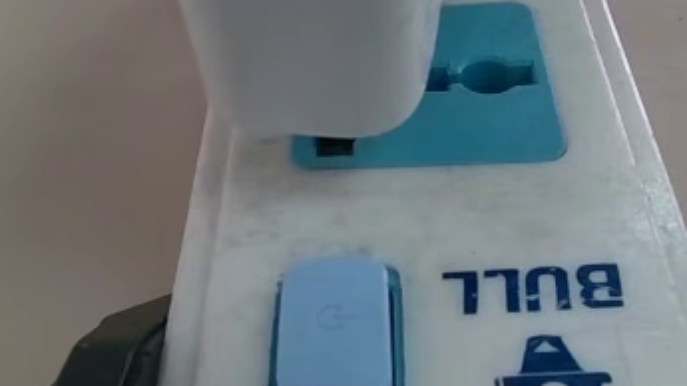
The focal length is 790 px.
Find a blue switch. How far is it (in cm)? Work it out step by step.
Location: (333, 335)
Endpoints: (275, 346), (395, 346)
Apparent span = 395 − 275 = 120 px
Actual span ≈ 1.1 cm
Distance = focal length × actual span ÷ apparent span = 790 × 1.1 ÷ 120 = 7.2 cm
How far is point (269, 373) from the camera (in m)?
0.07
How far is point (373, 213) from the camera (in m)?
0.09
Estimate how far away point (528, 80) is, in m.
0.10
